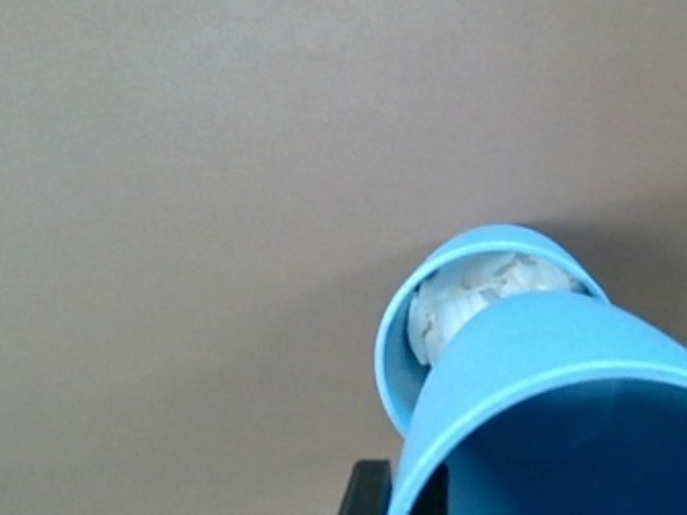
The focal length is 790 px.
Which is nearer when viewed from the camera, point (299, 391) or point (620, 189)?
point (620, 189)

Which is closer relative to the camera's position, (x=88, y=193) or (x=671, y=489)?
(x=671, y=489)

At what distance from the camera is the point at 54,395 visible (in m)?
0.397

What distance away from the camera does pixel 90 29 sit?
1.176 ft

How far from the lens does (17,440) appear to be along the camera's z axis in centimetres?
40.5

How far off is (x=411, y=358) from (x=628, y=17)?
6.56 inches

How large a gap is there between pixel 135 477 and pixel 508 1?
0.280 metres

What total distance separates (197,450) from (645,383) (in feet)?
0.788

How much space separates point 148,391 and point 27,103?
0.463 feet

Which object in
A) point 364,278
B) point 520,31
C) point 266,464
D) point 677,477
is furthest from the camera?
point 266,464

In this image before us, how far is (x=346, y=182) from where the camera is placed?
13.76 inches

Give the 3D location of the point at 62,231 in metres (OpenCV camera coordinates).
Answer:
(-0.126, -0.012, 0.380)

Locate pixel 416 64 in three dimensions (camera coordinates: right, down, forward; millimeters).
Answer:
(31, -82, 334)

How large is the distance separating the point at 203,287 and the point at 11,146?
107 mm

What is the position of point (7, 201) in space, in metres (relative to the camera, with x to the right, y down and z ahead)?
(-0.151, -0.026, 0.382)

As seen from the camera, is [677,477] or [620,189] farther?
[620,189]

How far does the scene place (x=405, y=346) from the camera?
0.952 ft

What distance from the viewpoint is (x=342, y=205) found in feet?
1.155

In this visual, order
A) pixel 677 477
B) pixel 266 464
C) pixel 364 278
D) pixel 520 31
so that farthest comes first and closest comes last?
1. pixel 266 464
2. pixel 364 278
3. pixel 520 31
4. pixel 677 477

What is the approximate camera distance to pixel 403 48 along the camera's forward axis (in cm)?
33.3

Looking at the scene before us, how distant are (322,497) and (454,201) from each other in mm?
154

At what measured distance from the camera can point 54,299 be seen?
1.270ft

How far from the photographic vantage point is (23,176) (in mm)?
378
